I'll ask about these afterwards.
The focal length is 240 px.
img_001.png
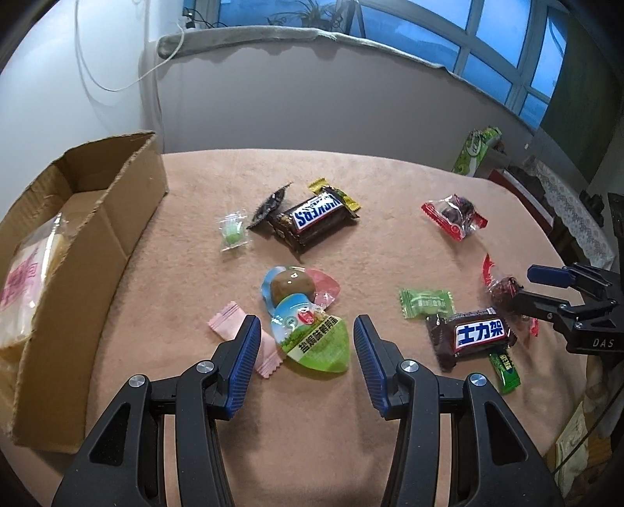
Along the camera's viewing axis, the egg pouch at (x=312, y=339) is 0.12 m out.
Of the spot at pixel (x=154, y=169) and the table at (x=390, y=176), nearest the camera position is the spot at pixel (x=154, y=169).
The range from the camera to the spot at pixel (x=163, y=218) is 0.18 m.
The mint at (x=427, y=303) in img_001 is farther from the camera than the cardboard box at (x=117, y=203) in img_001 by 0.04 m.
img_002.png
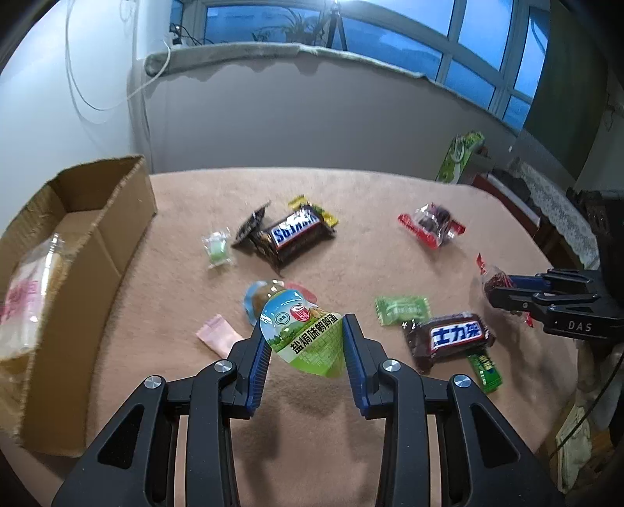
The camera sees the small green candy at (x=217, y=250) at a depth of 0.18 m.
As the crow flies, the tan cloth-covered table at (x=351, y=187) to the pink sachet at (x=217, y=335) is 0.24 m.
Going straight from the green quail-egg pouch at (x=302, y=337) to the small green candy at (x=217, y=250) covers 0.11 m.
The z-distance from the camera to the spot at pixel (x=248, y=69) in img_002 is 0.47 m.
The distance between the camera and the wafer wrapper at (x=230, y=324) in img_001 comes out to 0.13 m.
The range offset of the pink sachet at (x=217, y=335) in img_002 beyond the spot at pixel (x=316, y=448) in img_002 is 0.04 m.
